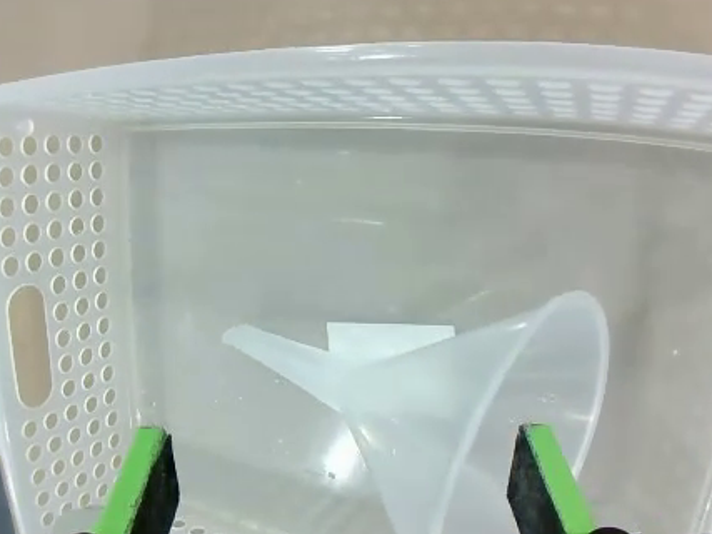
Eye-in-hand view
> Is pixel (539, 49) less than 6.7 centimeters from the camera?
no
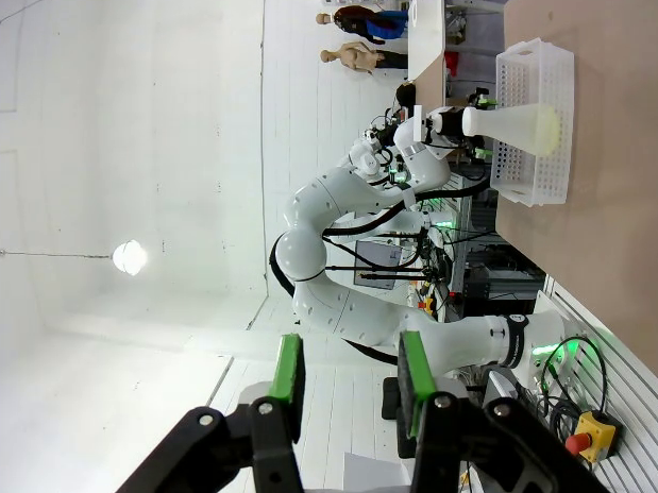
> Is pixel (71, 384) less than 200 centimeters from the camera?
no
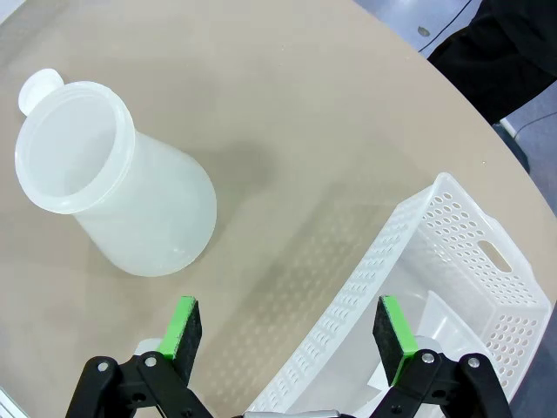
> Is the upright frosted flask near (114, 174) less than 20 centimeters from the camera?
yes
